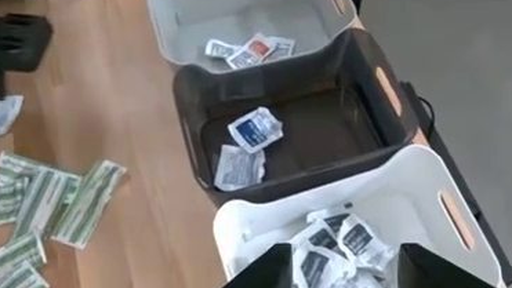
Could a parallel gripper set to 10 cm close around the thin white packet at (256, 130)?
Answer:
yes
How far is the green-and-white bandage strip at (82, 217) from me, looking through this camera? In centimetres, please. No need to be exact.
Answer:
42 cm
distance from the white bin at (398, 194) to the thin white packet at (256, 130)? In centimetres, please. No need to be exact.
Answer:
16 cm
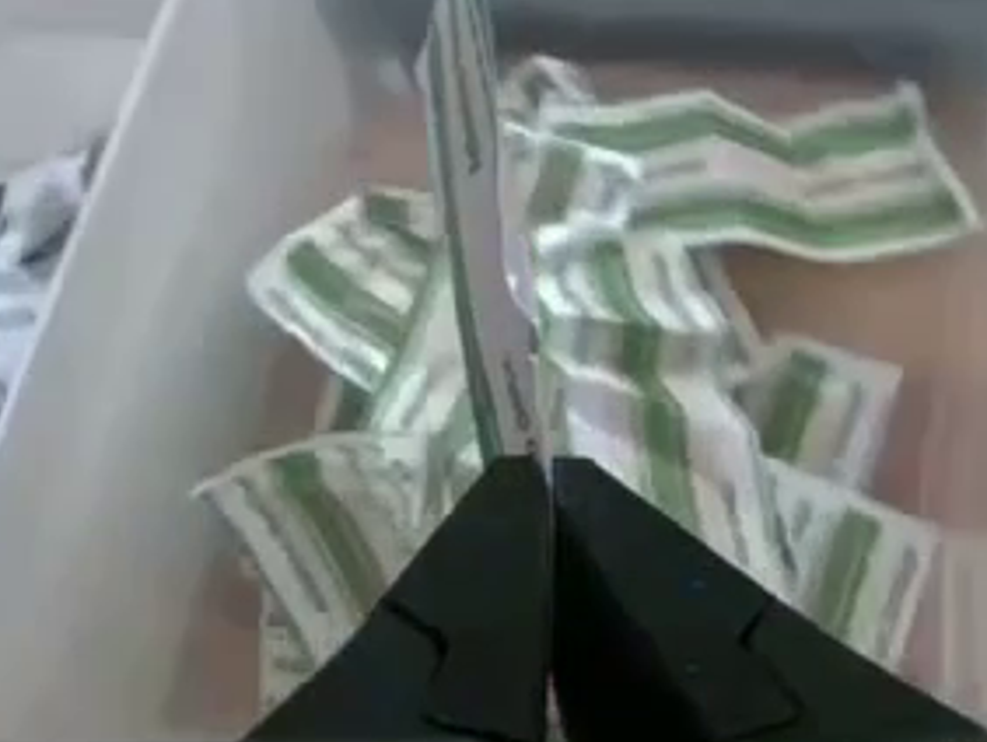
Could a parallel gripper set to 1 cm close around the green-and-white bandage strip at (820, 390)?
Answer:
no
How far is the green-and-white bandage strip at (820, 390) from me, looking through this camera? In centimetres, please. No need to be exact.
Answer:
20 cm
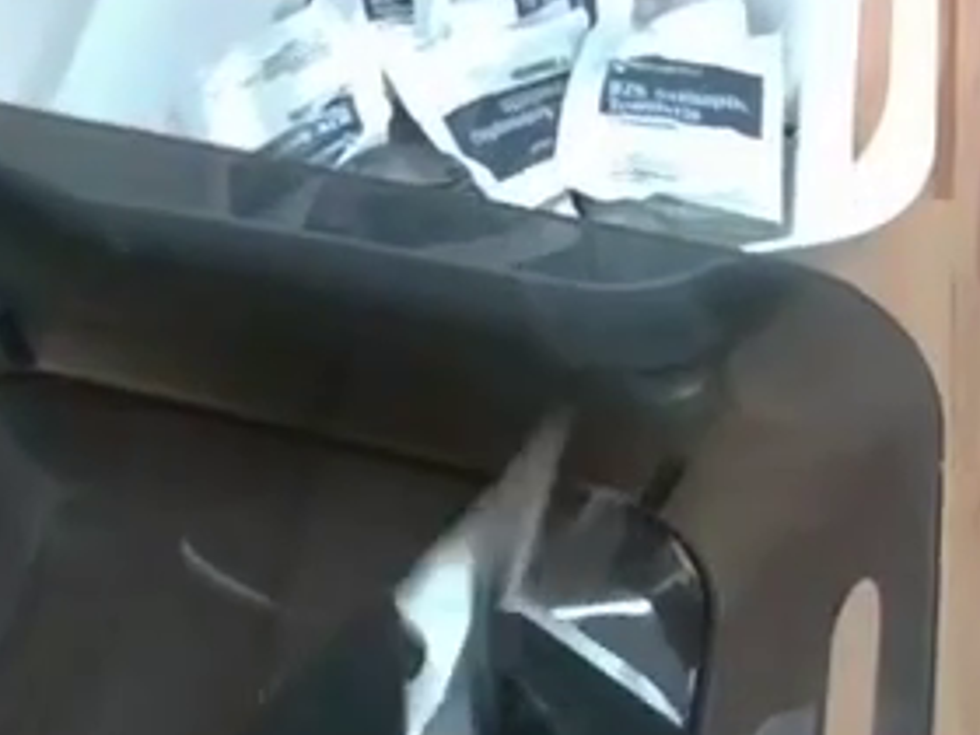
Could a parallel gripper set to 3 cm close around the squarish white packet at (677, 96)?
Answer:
no
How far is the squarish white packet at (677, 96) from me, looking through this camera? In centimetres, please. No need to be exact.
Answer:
25 cm
